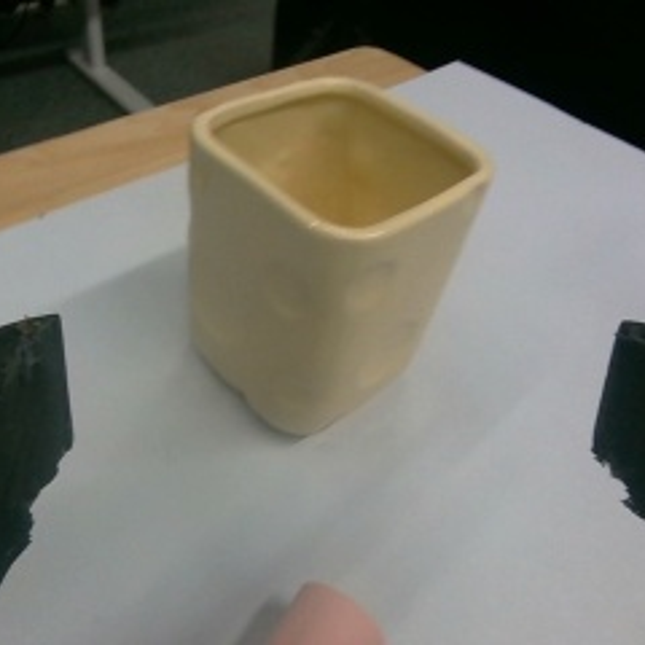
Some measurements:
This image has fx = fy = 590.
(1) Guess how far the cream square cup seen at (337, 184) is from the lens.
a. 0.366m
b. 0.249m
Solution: b
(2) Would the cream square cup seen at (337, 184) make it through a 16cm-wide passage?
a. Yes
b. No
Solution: a
